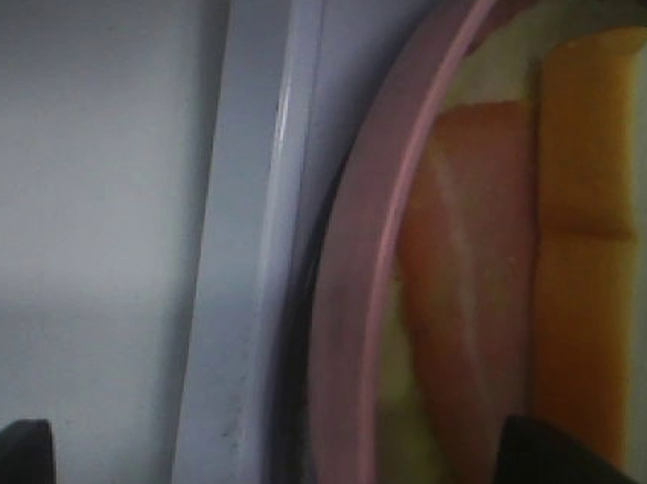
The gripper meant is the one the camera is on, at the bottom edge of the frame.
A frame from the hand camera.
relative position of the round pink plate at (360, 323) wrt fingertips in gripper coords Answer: Relative to the gripper's fingertips, the round pink plate at (360, 323) is positioned 0.016 m right, 0.015 m up and 0.024 m forward.
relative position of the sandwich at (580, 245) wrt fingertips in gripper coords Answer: Relative to the gripper's fingertips, the sandwich at (580, 245) is positioned 0.064 m right, 0.022 m up and 0.048 m forward.
